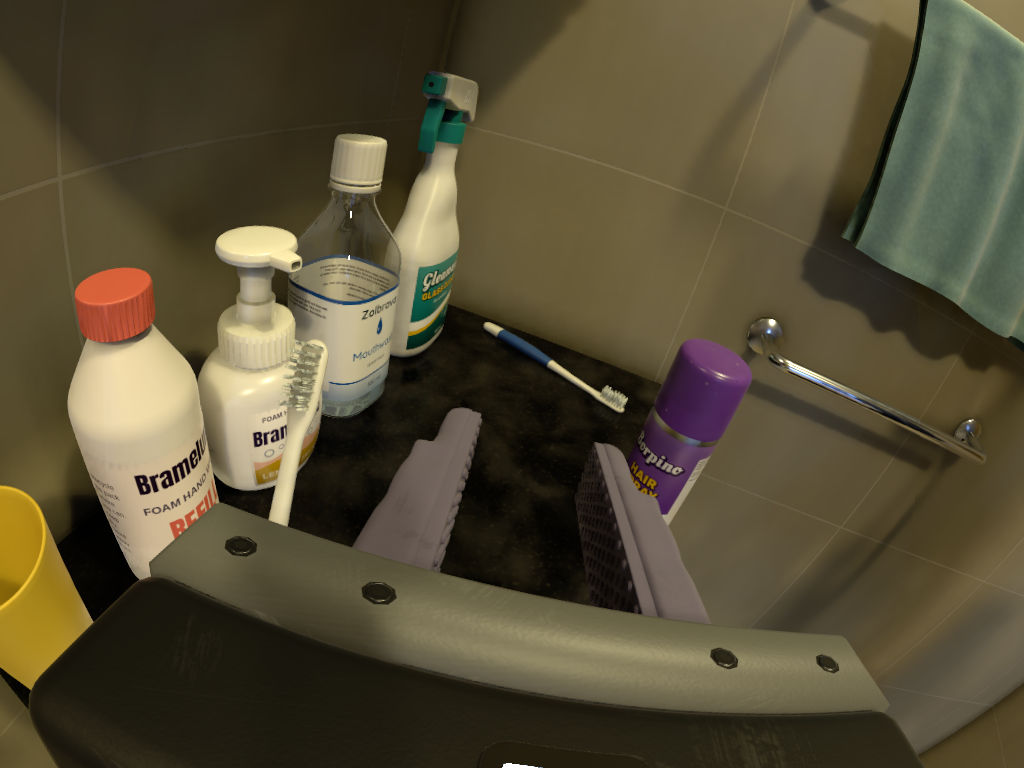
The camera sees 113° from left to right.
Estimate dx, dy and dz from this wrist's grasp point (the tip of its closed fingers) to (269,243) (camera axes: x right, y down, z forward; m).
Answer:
(-0.139, -0.103, 0.073)

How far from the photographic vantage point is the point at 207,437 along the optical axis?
28.3cm

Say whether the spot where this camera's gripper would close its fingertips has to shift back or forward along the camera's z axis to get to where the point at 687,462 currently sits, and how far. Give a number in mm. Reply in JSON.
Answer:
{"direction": "forward", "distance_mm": 107}

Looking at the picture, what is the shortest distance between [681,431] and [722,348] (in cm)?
5.6

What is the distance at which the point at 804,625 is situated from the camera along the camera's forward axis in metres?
0.70

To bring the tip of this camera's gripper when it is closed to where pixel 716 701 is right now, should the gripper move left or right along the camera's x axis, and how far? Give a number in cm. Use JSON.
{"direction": "right", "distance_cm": 2.1}

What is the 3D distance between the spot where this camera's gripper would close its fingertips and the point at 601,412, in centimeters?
33.5

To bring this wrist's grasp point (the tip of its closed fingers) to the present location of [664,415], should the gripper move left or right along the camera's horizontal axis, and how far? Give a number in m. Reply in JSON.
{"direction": "right", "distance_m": 0.081}

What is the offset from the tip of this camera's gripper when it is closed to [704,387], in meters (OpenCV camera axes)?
(0.097, -0.024, 0.082)

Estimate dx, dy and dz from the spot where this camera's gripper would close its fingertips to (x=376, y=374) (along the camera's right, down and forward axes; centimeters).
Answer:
(-11.7, -3.4, 23.1)

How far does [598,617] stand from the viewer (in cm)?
7.0

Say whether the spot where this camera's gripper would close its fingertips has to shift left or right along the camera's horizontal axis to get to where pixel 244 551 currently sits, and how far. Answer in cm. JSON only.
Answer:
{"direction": "left", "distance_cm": 4.3}

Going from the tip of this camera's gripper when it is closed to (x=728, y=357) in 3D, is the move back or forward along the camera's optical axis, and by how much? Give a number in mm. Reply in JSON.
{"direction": "forward", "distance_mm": 97}

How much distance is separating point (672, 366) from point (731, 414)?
0.04 meters

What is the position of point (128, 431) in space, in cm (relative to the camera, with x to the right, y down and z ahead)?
(-16.3, 2.0, 17.9)

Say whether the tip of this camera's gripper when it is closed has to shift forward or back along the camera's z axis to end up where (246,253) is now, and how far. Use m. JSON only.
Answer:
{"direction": "forward", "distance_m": 0.059}

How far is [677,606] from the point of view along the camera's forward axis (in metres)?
0.09

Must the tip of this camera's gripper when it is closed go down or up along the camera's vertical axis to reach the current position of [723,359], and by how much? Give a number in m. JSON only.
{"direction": "up", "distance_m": 0.040}

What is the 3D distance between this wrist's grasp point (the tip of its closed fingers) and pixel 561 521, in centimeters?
20.8

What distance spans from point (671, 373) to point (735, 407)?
0.137 ft
